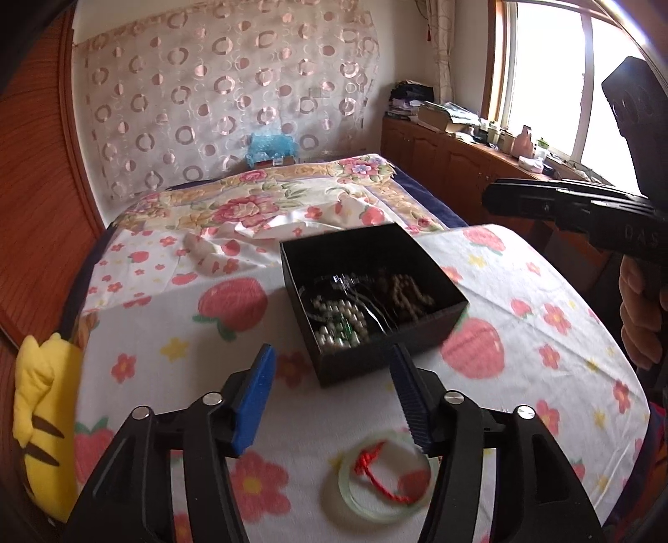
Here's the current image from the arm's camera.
the strawberry sheet @ [209, 359] distance from viewpoint: 0.20m
the surface at [225, 359] rearward offset from the box @ [449, 311]: 0.03m
straight-line distance the strawberry sheet @ [209, 359] to the box @ [449, 311]: 0.20m
depth at the surface at [167, 272]: 0.64m
the surface at [424, 283] distance to camera: 0.23m
